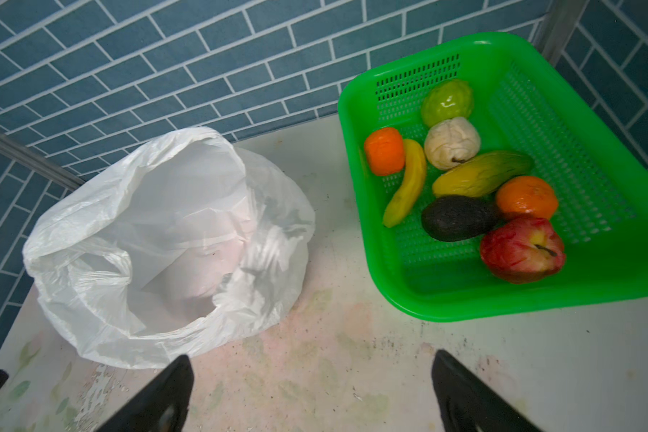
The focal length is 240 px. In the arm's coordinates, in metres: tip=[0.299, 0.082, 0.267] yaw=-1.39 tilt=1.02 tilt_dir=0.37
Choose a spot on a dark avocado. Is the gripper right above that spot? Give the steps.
Dark avocado: at (457, 218)
Going straight down, the gripper lands at: (366, 371)
Offset right in the picture: about 0.136 m
Offset up in the picture: about 0.155 m
Picture right, in the arm's axes = (cos(yaw), sin(yaw)) = (cos(-1.39), sin(-1.39)) = (0.180, -0.984)
Picture up, in the arm's axes = (-sin(yaw), cos(yaw)) = (0.984, 0.180)
Move = offset right * picture right + offset up * picture up = 0.136 * (0.180, -0.984) + 0.155 * (0.984, 0.180) = (0.177, -0.106) m
Target = tip + move = (0.299, 0.082) + (0.177, -0.106) = (0.476, -0.024) m
Length of the move = sqrt(0.177^2 + (-0.106)^2) = 0.206 m
Lined up (within 0.02 m)? 0.206 >= 0.02, so no
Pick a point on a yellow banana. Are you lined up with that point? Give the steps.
Yellow banana: at (406, 195)
Going straight down, the gripper lands at: (366, 371)
Offset right in the picture: about 0.088 m
Offset up in the picture: about 0.212 m
Picture right, in the arm's axes = (cos(yaw), sin(yaw)) = (cos(-1.39), sin(-1.39)) = (0.180, -0.984)
Picture up, in the arm's axes = (-sin(yaw), cos(yaw)) = (0.984, 0.180)
Move = offset right * picture right + offset up * picture up = 0.088 * (0.180, -0.984) + 0.212 * (0.984, 0.180) = (0.224, -0.048) m
Target = tip + move = (0.299, 0.082) + (0.224, -0.048) = (0.523, 0.034) m
Length of the move = sqrt(0.224^2 + (-0.048)^2) = 0.229 m
Lined up (within 0.02 m)? 0.229 >= 0.02, so no
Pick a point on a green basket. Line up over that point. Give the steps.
Green basket: at (531, 116)
Going straight down, the gripper lands at: (366, 371)
Offset right in the picture: about 0.263 m
Offset up in the picture: about 0.282 m
Picture right, in the arm's axes = (cos(yaw), sin(yaw)) = (cos(-1.39), sin(-1.39)) = (0.180, -0.984)
Picture up, in the arm's axes = (-sin(yaw), cos(yaw)) = (0.984, 0.180)
Move = offset right * picture right + offset up * picture up = 0.263 * (0.180, -0.984) + 0.282 * (0.984, 0.180) = (0.325, -0.208) m
Target = tip + move = (0.299, 0.082) + (0.325, -0.208) = (0.624, -0.126) m
Length of the move = sqrt(0.325^2 + (-0.208)^2) = 0.386 m
Already lined up (within 0.02 m)? 0.386 >= 0.02, so no
